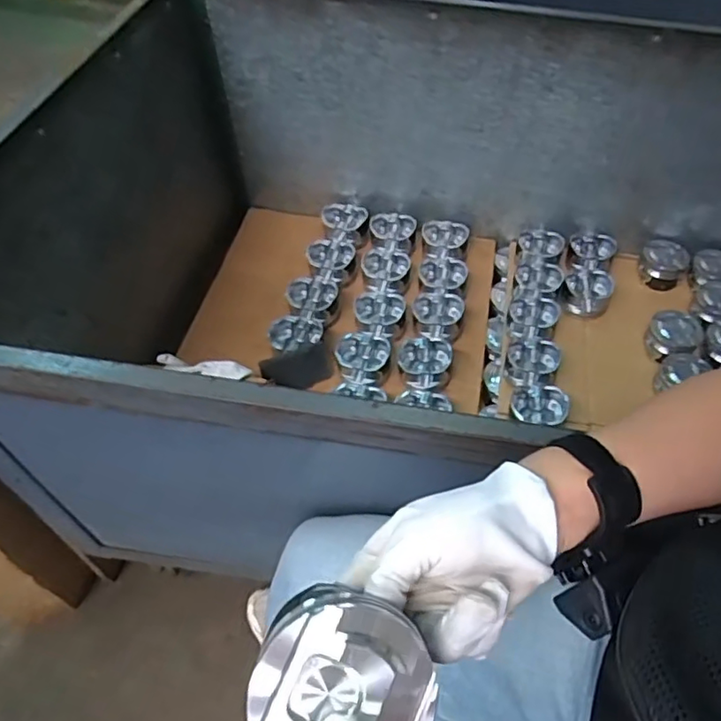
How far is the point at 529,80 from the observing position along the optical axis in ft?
2.931

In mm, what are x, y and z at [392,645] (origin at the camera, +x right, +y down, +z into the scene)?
(16, 131, 264)

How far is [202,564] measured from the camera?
32.32 inches

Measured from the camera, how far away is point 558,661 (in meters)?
0.405

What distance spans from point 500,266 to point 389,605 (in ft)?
2.935

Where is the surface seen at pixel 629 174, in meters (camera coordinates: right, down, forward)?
(0.453, -0.307, 0.956)

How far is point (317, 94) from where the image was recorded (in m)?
0.984

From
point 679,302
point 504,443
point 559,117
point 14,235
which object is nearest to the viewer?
point 504,443

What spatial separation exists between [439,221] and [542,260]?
20.0 cm

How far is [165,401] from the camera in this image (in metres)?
0.467

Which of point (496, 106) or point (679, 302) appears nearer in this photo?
point (496, 106)

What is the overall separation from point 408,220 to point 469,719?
853 millimetres

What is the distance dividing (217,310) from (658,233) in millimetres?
809

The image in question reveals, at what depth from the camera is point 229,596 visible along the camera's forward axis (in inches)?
40.96

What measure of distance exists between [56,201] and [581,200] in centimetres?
79.9

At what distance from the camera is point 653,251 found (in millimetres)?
1007

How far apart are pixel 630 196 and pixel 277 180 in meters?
0.637

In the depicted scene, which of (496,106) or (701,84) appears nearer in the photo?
(701,84)

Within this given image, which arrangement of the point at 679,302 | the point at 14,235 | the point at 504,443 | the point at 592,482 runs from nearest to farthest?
the point at 592,482 → the point at 504,443 → the point at 14,235 → the point at 679,302

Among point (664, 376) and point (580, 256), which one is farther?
point (580, 256)

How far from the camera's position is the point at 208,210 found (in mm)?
1090

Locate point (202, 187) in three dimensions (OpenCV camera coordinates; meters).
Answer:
(-0.258, -0.289, 1.058)

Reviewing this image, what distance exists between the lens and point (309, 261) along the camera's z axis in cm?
105.4
